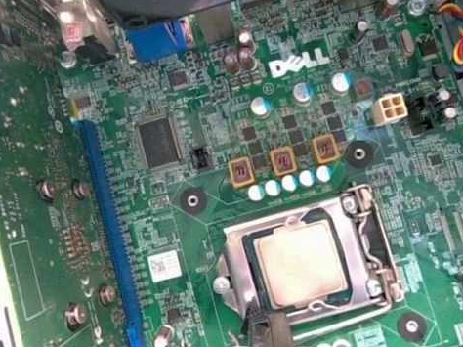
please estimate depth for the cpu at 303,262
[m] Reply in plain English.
From the lens, the cpu at 303,262 is about 0.161 m away.

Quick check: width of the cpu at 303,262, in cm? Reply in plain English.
The cpu at 303,262 has a width of 3.2 cm.

